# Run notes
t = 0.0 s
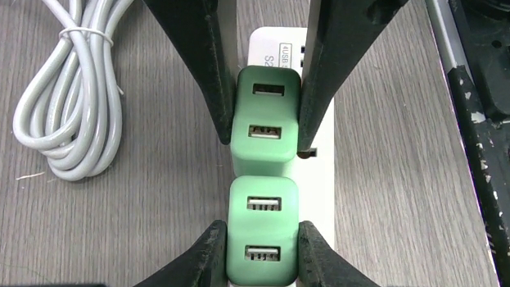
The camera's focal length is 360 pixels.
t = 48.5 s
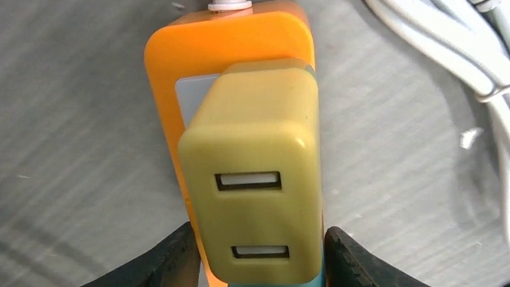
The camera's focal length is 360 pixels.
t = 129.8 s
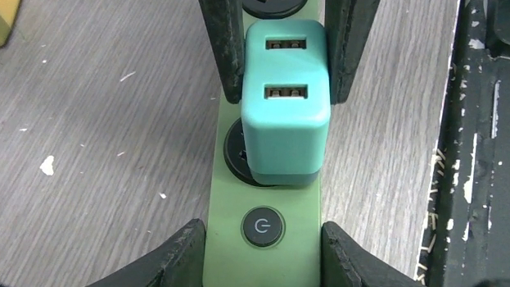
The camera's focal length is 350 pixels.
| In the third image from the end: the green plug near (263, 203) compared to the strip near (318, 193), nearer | The green plug |
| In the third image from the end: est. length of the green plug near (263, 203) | 39 millimeters |
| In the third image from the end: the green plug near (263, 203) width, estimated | 25 millimeters |
